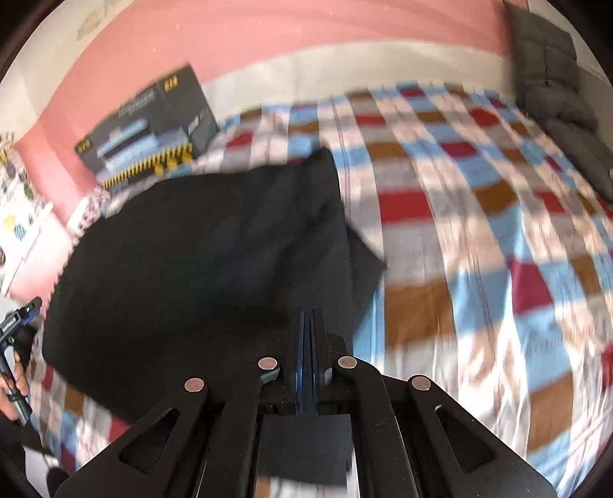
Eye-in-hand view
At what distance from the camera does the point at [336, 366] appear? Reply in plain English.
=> From the viewpoint of this photo, the point at [336, 366] is 7.5 cm away.
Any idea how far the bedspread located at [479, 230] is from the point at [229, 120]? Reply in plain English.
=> From the bedspread located at [479, 230] to the point at [229, 120] it is 68.1 cm.
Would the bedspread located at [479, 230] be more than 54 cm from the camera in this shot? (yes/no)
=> No
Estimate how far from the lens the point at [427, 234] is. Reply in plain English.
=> The camera is separated from the point at [427, 234] by 25.2 cm.
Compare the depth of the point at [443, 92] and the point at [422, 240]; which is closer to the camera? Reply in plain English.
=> Of the point at [443, 92] and the point at [422, 240], the camera is closer to the point at [422, 240].
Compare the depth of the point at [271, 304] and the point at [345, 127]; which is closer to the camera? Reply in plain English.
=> Depth-wise, of the point at [271, 304] and the point at [345, 127], the nearer is the point at [271, 304].
